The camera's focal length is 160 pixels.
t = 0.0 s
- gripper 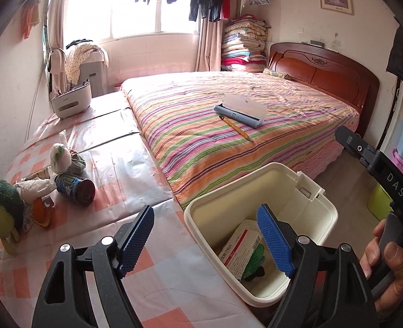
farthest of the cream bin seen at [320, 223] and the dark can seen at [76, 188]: The cream bin
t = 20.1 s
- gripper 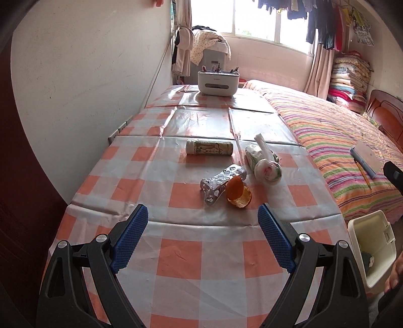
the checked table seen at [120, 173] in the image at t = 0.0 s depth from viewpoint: 27.5 cm
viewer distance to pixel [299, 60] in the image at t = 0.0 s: 159.5 cm
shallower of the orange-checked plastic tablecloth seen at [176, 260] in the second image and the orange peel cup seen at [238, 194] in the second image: The orange-checked plastic tablecloth
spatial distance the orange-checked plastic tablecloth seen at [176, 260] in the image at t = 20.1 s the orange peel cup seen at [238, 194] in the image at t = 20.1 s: 13.3 cm
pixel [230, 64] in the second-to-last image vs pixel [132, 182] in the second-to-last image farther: Pixel [230, 64] in the second-to-last image
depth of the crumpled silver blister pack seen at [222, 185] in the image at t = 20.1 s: 25.6 cm
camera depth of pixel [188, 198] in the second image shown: 25.6 cm
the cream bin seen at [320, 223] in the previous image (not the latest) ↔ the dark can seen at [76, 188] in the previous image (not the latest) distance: 40.7 cm
